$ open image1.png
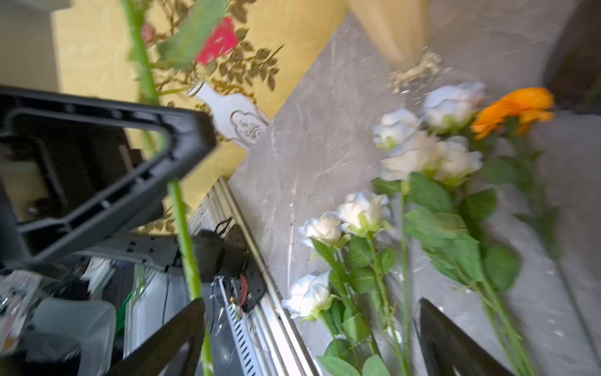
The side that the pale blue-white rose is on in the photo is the right.
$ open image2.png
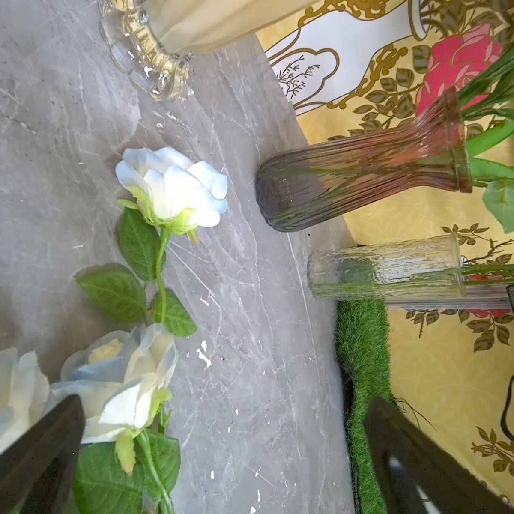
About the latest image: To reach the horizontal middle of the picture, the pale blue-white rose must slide right.
